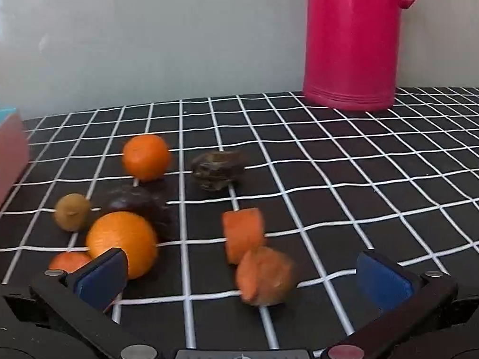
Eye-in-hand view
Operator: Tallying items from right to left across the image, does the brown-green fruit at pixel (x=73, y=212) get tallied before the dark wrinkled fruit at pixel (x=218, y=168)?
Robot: no
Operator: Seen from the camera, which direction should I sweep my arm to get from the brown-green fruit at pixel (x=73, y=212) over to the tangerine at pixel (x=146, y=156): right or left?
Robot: right
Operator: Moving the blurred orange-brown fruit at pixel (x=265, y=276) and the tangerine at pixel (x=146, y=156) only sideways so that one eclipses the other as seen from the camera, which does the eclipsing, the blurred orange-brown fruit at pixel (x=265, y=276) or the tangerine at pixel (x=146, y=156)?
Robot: the blurred orange-brown fruit
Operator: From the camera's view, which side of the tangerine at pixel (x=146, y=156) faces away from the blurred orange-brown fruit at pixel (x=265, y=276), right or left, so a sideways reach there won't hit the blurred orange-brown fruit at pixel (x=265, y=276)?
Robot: left
